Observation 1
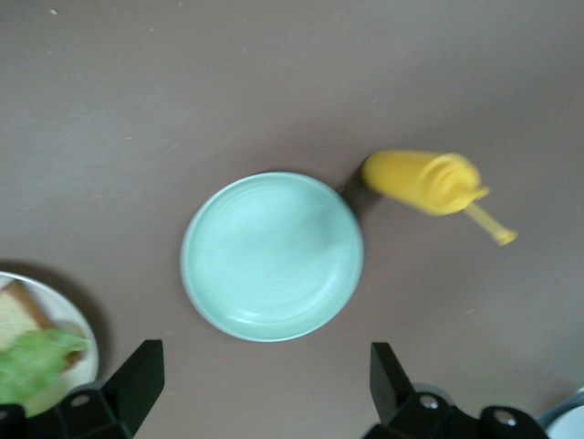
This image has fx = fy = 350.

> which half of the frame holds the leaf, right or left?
left
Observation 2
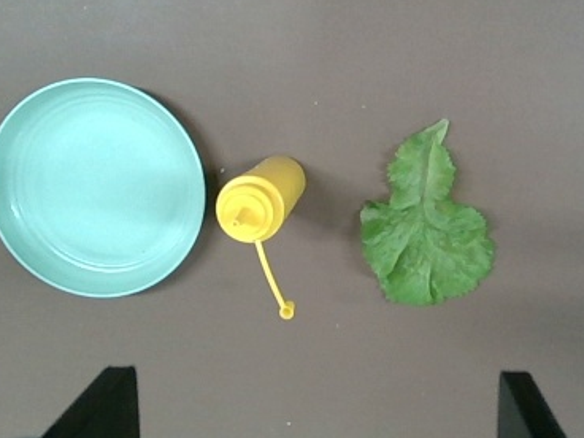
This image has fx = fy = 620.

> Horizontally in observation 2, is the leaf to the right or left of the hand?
right
